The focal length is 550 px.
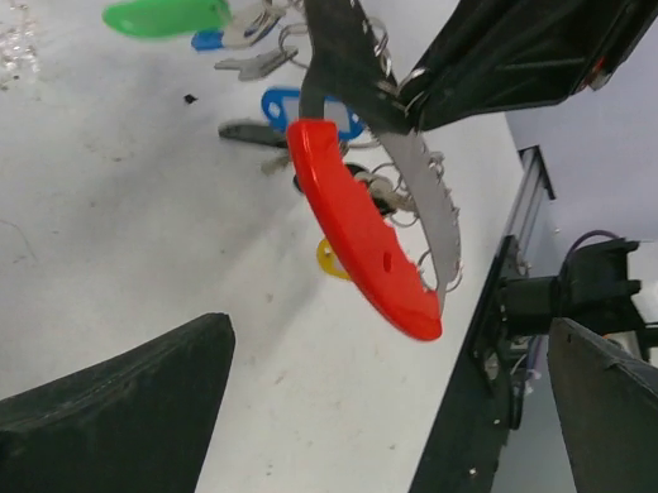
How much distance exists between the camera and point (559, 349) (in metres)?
0.13

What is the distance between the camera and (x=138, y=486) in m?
0.10

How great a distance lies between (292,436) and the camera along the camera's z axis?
309 millimetres

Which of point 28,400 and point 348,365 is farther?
point 348,365

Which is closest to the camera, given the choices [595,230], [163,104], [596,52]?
[596,52]

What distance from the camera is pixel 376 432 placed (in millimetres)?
371

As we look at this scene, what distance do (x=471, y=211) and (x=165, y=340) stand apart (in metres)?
0.47

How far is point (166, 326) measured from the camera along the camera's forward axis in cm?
25.8

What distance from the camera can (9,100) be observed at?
8.69 inches

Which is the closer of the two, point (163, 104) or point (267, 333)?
point (163, 104)

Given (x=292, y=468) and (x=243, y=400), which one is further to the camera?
(x=292, y=468)

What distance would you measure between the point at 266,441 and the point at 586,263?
359 millimetres

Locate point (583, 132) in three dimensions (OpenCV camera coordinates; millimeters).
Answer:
(351, -159, 719)

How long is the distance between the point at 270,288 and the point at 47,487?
23.2 cm

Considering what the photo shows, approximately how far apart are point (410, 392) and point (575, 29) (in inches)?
11.17

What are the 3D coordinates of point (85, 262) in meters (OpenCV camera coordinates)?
(-0.096, 0.007, 0.233)

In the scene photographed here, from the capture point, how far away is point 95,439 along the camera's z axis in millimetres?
91

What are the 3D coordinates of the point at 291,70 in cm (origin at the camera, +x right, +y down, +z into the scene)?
(-2.2, -11.2, 35.8)

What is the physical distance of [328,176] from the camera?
6.13 inches

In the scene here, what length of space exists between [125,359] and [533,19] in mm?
183

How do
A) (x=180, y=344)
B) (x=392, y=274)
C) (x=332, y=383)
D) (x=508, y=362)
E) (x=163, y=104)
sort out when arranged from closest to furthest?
1. (x=180, y=344)
2. (x=392, y=274)
3. (x=163, y=104)
4. (x=332, y=383)
5. (x=508, y=362)

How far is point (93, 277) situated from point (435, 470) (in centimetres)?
30.9

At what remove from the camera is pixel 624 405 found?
0.290ft
